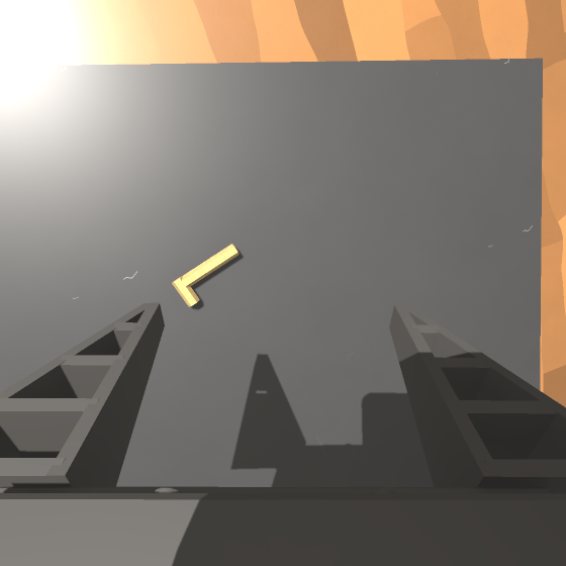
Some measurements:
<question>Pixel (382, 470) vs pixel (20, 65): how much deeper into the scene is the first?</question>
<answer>Around 6.6 cm deeper.</answer>
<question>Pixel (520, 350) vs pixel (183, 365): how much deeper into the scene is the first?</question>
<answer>Around 4.5 cm deeper.</answer>
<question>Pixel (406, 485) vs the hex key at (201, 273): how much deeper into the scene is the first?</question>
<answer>Around 5.0 cm deeper.</answer>
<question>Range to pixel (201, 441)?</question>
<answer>About 20.6 cm from the camera.</answer>
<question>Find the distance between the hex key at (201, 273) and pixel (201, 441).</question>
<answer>Approximately 9.4 cm.</answer>
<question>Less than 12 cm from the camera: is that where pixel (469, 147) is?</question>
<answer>nope</answer>
